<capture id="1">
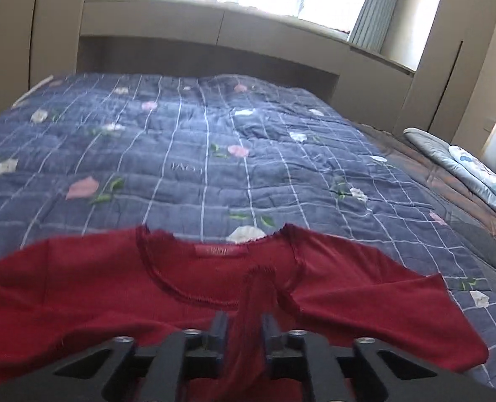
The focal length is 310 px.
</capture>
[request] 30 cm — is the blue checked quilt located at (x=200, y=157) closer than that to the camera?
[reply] no
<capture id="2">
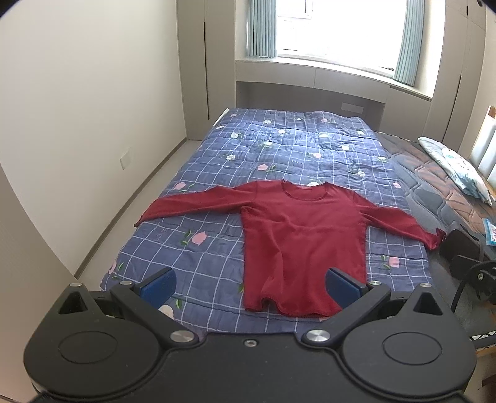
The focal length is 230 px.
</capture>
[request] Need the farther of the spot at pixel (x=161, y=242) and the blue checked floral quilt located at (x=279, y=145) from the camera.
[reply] the blue checked floral quilt located at (x=279, y=145)
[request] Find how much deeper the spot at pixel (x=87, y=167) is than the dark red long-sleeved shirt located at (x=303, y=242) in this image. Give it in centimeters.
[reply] 47.5 cm
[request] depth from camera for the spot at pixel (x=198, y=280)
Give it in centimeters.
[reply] 57.0 cm
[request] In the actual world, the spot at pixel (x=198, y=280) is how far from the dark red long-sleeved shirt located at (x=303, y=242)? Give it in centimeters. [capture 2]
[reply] 31.5 cm
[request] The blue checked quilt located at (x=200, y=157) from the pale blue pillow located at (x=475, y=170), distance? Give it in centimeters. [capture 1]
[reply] 108.1 cm
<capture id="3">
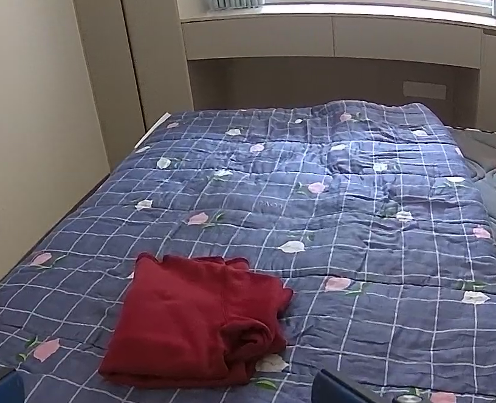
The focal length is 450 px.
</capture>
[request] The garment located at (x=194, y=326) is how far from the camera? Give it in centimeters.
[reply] 62.2 cm
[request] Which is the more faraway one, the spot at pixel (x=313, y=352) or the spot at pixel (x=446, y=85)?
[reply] the spot at pixel (x=446, y=85)
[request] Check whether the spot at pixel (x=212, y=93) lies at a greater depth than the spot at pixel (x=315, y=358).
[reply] yes
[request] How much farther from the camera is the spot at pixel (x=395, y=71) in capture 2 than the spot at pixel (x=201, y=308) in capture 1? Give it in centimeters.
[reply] 143.1 cm
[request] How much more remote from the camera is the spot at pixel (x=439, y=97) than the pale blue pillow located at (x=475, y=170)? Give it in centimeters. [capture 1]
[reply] 68.5 cm
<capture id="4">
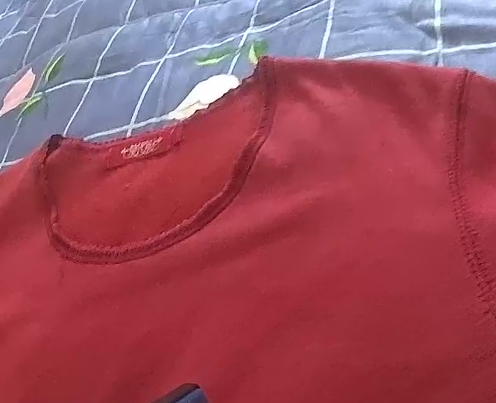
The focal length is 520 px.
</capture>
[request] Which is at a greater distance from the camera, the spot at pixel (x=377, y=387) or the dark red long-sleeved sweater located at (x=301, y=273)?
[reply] the dark red long-sleeved sweater located at (x=301, y=273)
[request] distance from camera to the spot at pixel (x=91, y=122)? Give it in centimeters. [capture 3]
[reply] 229.3 cm
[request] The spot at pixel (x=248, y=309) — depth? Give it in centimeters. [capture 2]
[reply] 50.7 cm
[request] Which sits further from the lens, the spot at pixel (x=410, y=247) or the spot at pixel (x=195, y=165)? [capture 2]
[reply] the spot at pixel (x=195, y=165)
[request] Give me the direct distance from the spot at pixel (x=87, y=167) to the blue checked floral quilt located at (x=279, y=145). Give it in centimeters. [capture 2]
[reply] 113.6 cm
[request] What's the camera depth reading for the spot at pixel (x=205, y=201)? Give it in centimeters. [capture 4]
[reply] 28.1 cm
